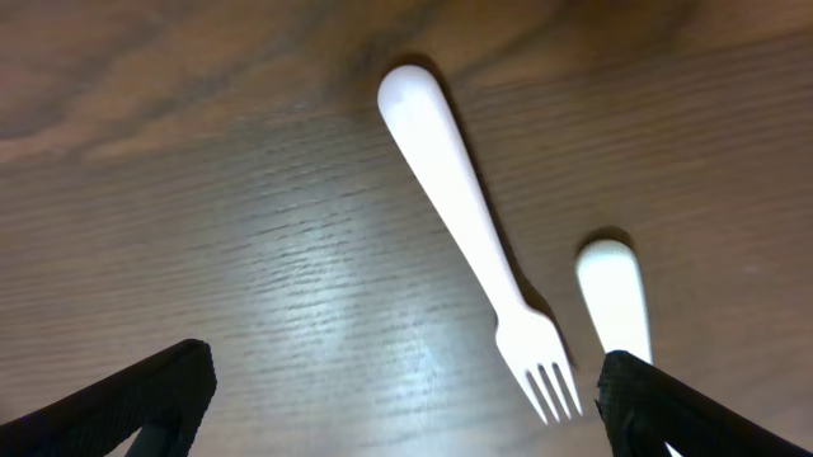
Question: Estimate the sideways and vertical offset of the white utensil handle seen at [413, 107] from the gripper's line of sight. Give it in centimeters.
Answer: 0.3 right and 4.9 up

Question: Determine if the end effector, advanced 3 centimeters along its pointing direction, would still be short of the white utensil handle seen at [413, 107]. True or false?
Answer: True

